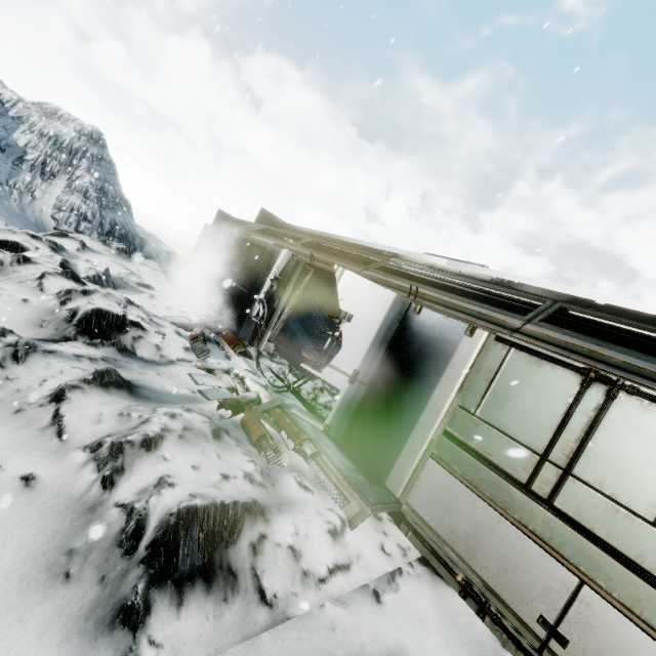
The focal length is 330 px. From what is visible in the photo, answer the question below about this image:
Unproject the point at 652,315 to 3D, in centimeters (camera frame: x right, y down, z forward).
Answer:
(535, -21, 541)

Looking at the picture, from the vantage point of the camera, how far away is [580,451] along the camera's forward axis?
3.32m

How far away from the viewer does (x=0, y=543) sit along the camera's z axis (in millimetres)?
2469

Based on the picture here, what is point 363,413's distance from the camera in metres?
5.59

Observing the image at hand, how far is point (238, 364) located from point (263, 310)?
1597mm

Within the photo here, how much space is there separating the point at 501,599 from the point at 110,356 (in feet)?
20.1

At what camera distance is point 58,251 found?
1004cm

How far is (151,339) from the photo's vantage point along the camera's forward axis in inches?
261

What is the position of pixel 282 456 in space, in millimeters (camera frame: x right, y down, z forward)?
(-659, 1858, 4738)

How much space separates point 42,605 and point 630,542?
15.4 feet

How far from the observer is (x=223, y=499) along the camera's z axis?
120 inches

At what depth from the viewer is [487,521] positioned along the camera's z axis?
371 cm

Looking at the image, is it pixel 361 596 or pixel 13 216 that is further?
pixel 13 216

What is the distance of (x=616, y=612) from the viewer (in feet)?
9.29

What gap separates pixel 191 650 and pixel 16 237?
11648mm

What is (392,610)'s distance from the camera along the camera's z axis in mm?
3230

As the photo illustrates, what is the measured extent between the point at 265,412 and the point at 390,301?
2.97 metres

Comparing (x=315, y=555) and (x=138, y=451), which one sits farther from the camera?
(x=315, y=555)

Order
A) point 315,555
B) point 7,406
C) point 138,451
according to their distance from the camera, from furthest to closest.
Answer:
point 7,406 → point 315,555 → point 138,451

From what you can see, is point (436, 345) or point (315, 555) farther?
point (436, 345)

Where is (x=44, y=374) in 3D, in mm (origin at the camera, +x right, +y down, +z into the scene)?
(-3581, 589, 4145)

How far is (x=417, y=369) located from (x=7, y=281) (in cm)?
846

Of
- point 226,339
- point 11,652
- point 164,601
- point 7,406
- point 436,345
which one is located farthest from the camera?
point 226,339
